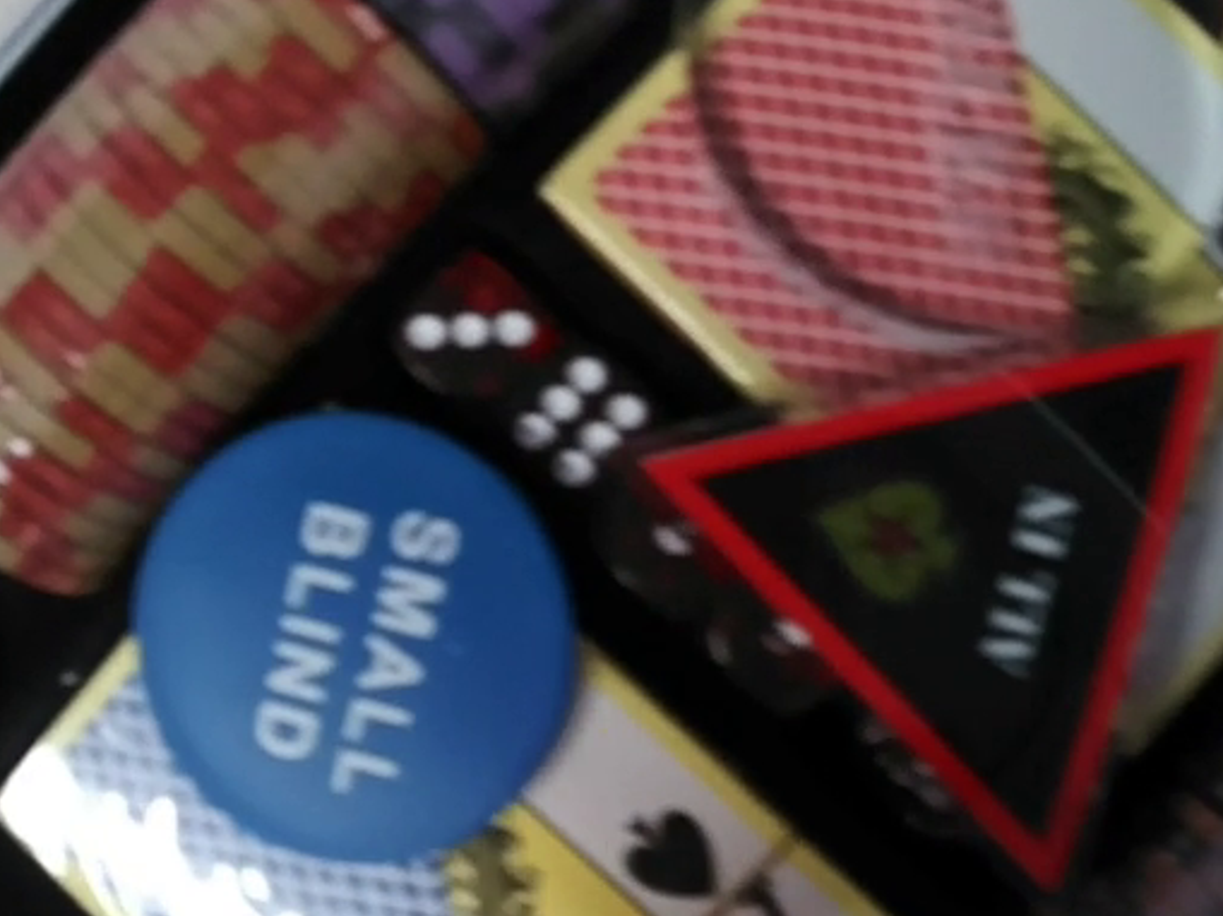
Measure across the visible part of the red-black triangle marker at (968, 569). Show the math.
Real size ≈ 5.2 cm
Edge pixels: (929, 396), (1040, 883)
Size in pixels = √((1040 − 929)² + (883 − 396)²) = 499 px
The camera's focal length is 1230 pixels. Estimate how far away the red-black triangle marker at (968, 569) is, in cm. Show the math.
Depth = focal length × real size / size in pixels = 1230 × 5.2 / 499 = 12.8 cm
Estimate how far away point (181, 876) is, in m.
0.132
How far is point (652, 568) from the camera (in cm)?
13.4
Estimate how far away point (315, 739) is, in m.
0.128
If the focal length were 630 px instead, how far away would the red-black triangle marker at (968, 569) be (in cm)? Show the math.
Depth = focal length × real size / size in pixels = 630 × 5.2 / 499 = 6.6 cm
